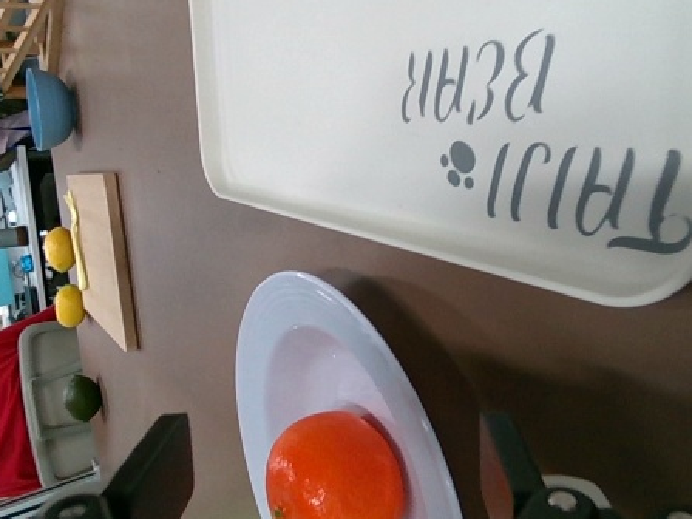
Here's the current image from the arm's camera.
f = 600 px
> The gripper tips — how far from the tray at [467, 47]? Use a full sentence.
From the end effector fingertips to the tray at [467, 47] it is 14.8 centimeters.
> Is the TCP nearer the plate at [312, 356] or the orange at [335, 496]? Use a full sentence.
Of the plate at [312, 356] and the orange at [335, 496], the fingers are closer to the orange.
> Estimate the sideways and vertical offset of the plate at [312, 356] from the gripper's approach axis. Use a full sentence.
The in-plane displacement from the gripper axis to the plate at [312, 356] amounts to 2.4 centimeters left and 4.4 centimeters down.
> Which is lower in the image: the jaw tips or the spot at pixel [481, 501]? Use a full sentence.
In the image, the spot at pixel [481, 501] appears lower than the jaw tips.
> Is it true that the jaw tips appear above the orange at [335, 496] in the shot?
Yes.
